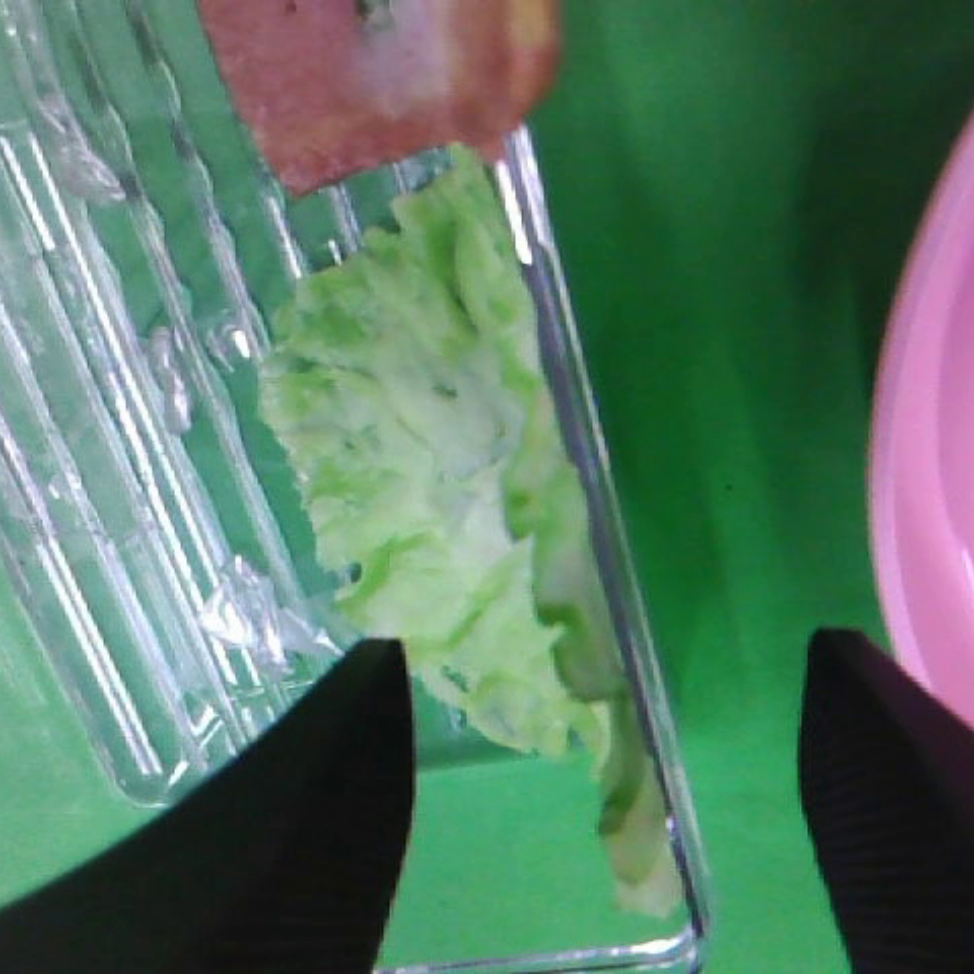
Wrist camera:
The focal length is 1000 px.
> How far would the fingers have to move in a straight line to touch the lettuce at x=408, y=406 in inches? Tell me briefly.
Estimated at 2.9 inches.
